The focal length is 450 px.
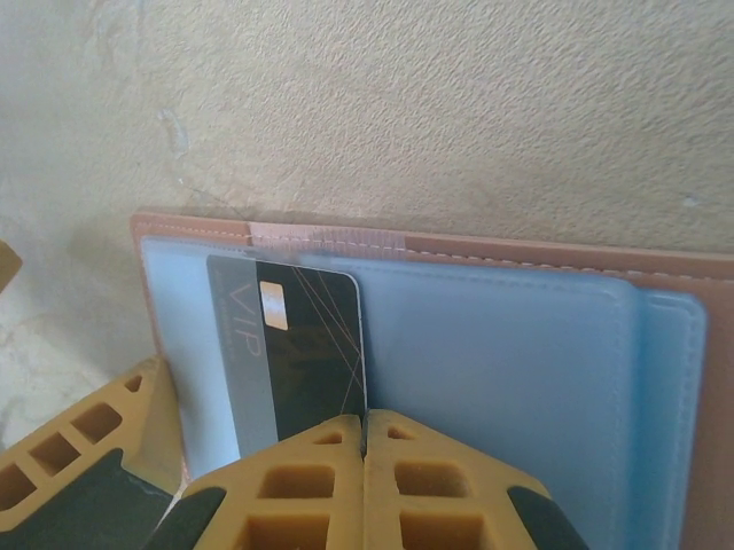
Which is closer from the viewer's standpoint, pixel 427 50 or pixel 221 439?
pixel 427 50

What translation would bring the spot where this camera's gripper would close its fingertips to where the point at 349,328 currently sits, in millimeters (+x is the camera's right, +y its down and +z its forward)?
(-4, -22, 5)

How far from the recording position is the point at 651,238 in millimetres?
66

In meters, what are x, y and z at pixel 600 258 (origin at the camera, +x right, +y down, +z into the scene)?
(0.037, -0.002, 0.070)

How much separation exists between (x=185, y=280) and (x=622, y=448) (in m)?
0.114

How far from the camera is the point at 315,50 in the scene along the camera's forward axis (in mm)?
90

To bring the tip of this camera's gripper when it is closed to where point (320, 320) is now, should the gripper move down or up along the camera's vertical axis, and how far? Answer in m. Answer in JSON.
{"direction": "up", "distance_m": 0.023}

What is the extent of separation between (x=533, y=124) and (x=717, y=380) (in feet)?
0.153

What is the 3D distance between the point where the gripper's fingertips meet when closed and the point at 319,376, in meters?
0.020

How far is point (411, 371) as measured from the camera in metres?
0.094

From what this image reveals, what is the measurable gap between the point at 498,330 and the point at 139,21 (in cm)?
11.9

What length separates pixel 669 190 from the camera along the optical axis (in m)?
0.063

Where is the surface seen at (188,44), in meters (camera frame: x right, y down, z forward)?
(-0.043, -0.056, 0.110)

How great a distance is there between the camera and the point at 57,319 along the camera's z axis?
8.26 inches

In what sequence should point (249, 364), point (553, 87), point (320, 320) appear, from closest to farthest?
1. point (553, 87)
2. point (320, 320)
3. point (249, 364)

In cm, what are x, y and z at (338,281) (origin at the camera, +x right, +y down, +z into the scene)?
(-0.5, 0.2, 9.8)

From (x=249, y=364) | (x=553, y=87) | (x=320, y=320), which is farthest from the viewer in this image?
(x=249, y=364)

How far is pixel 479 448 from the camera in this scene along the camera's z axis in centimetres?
9.0

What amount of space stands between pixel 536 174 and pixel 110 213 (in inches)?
5.55

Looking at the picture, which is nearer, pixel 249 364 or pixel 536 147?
pixel 536 147

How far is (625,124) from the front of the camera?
64mm

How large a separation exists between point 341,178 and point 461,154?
0.027 meters

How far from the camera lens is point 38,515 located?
102mm

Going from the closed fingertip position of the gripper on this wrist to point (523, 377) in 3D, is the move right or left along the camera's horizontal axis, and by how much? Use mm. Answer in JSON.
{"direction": "right", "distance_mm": 28}

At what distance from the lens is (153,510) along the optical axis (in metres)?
0.131

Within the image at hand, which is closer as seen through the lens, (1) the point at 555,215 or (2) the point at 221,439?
(1) the point at 555,215
